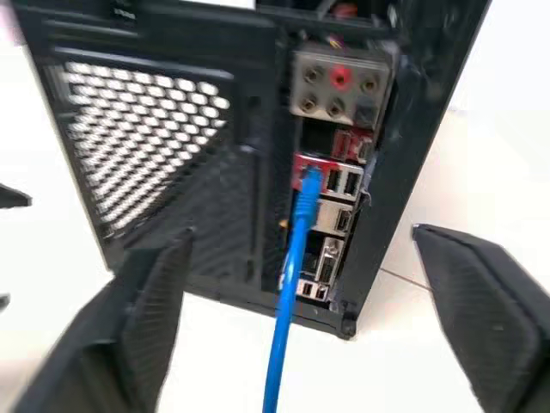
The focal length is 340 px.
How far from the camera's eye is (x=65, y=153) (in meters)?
0.196

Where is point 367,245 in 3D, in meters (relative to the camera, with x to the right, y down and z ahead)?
(0.054, 0.022, 0.190)

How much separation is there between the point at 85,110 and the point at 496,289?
19.0cm

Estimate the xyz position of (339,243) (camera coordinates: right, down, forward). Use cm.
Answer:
(3.9, 2.1, 19.4)

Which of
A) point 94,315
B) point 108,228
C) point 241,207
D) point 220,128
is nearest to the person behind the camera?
point 94,315

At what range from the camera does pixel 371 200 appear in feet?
0.558

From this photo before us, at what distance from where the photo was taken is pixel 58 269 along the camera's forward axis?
0.844ft

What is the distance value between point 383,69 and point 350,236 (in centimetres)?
9.0

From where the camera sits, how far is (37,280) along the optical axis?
25.0 cm

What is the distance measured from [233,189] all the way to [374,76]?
9.1cm

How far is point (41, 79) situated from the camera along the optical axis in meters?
0.169

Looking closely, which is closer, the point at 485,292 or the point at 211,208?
the point at 485,292

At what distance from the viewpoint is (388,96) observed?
139mm

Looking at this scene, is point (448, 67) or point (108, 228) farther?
point (108, 228)

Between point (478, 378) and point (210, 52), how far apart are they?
141 millimetres

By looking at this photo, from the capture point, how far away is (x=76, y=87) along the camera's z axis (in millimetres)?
167

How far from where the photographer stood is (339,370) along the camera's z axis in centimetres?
21.9

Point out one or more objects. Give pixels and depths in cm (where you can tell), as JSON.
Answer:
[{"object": "port", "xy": [309, 177], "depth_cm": 16.5}, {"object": "blue ethernet cable", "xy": [289, 292]}]
